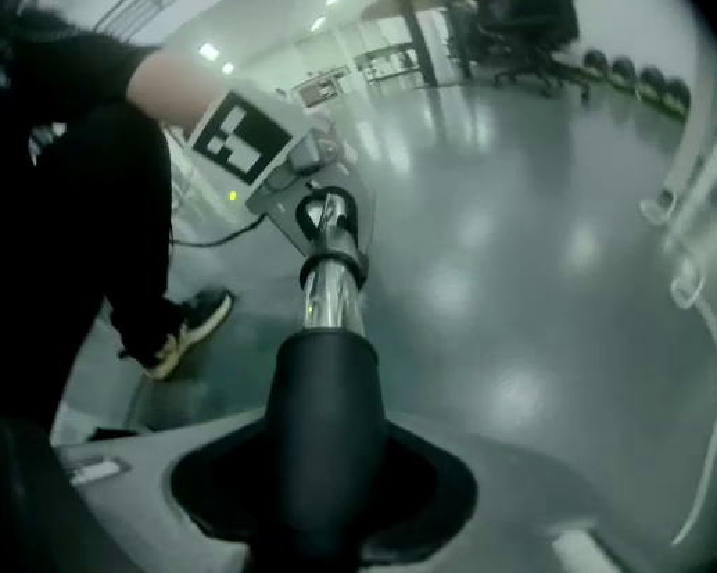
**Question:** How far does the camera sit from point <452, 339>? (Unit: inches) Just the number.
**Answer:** 11.5

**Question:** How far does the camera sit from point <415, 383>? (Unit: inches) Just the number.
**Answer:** 10.6

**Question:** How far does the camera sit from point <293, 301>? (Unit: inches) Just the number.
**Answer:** 16.3

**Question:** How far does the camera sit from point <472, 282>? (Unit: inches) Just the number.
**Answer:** 13.1

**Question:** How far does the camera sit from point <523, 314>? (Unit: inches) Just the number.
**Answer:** 11.0

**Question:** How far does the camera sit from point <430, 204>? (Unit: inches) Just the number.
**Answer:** 18.6

